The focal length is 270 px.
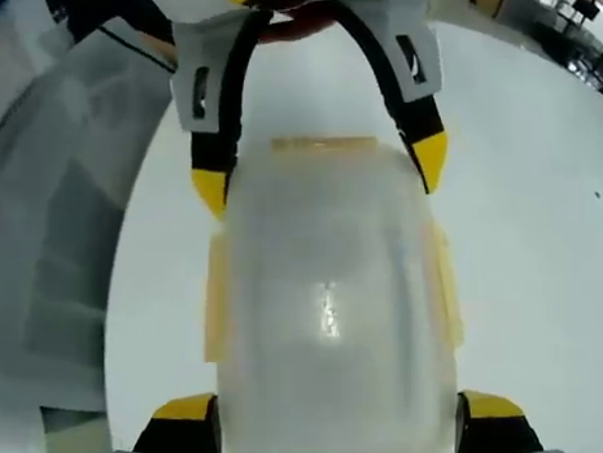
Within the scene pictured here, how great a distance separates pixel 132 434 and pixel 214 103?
249 millimetres

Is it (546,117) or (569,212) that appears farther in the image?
(546,117)

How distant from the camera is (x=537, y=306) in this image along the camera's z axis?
167mm

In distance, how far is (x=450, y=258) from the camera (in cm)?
19.4

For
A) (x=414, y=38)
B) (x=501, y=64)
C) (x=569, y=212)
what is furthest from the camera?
(x=501, y=64)

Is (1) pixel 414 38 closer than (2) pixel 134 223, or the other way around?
(1) pixel 414 38

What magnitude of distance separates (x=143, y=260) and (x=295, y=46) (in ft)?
1.204

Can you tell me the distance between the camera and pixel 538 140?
0.260m

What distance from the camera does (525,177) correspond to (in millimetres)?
230

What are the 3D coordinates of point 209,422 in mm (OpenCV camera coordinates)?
(-33, 62, 70)

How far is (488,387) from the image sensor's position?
14.4 centimetres

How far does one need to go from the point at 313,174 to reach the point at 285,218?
0.031 meters

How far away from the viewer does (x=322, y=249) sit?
13.5cm

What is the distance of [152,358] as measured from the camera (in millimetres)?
177

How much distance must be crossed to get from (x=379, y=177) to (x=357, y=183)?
1.4 centimetres

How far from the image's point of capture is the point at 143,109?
0.313 metres

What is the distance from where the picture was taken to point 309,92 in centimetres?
29.8

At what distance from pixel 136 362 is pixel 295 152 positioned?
202 millimetres

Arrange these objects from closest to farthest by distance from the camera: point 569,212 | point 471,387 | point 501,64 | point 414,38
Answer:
point 414,38
point 471,387
point 569,212
point 501,64

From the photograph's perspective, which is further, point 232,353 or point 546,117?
point 546,117

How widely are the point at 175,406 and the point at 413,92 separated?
0.165 m

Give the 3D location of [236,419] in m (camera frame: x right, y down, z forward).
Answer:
(-0.033, 0.087, 0.101)

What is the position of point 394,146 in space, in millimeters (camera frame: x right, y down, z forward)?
(89, -81, 251)
